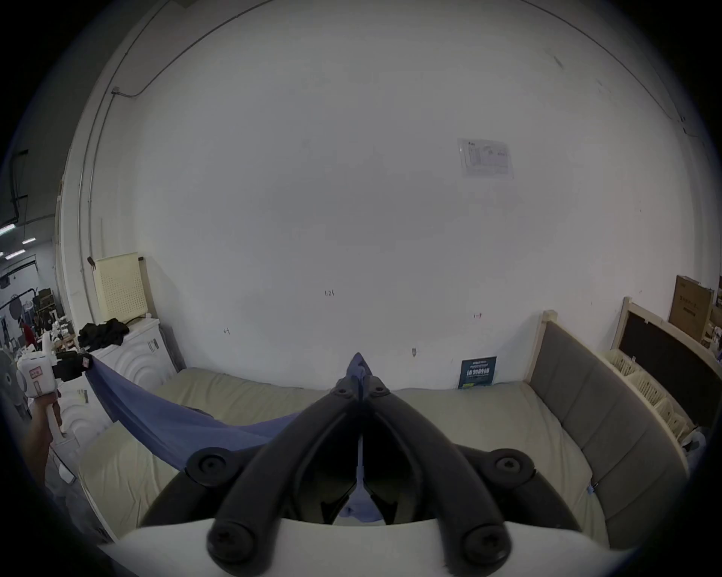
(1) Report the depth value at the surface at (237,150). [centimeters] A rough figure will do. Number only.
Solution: 76
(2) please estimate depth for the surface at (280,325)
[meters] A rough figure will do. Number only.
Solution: 0.94
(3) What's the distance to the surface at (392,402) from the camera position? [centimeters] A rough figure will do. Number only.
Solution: 8
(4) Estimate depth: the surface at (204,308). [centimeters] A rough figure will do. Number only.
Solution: 101
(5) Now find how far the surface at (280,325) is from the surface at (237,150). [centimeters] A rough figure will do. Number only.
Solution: 87
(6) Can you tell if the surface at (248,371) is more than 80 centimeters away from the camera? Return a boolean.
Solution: true
